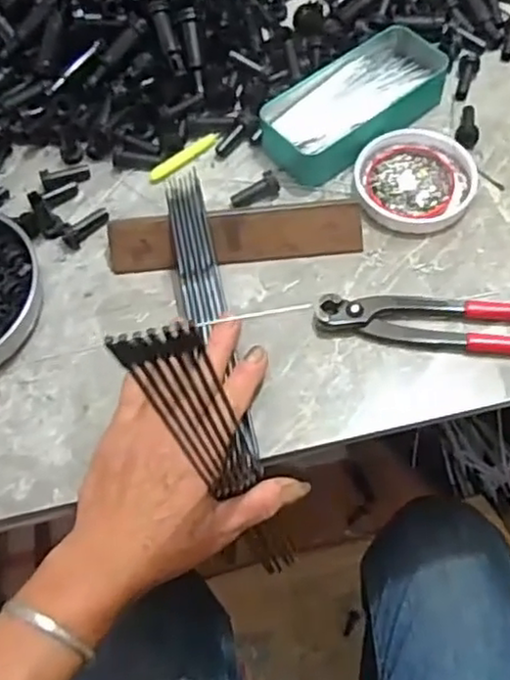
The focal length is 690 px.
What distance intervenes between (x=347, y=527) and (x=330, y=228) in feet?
2.637

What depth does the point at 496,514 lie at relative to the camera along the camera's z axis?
1.151 meters

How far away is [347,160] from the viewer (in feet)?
1.746

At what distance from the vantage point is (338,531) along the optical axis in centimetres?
118.1

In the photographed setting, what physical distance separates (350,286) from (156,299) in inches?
5.44

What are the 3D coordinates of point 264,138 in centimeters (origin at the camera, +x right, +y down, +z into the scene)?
(0.8, -15.6, 53.6)

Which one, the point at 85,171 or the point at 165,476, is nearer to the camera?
the point at 165,476

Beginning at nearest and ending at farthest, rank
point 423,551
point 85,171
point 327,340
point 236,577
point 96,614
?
point 96,614, point 327,340, point 85,171, point 423,551, point 236,577

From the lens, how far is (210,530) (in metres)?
0.404

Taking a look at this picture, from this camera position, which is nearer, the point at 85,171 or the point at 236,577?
the point at 85,171

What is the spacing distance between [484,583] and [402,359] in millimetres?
257

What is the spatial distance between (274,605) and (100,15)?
89.2 cm

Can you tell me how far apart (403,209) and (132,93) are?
0.236 m

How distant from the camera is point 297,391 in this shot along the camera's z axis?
0.454 meters

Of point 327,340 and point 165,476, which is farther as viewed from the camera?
point 327,340

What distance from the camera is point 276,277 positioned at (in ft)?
1.640

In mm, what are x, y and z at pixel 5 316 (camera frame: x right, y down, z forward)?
(-173, -16, 485)

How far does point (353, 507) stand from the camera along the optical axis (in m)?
1.192

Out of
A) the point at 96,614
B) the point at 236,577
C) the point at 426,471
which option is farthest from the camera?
the point at 426,471

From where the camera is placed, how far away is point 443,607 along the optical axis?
1.873 feet

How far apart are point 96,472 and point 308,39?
0.412 m

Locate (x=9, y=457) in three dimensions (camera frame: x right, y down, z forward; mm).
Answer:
(-158, 76, 446)

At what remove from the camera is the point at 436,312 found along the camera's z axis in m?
0.465
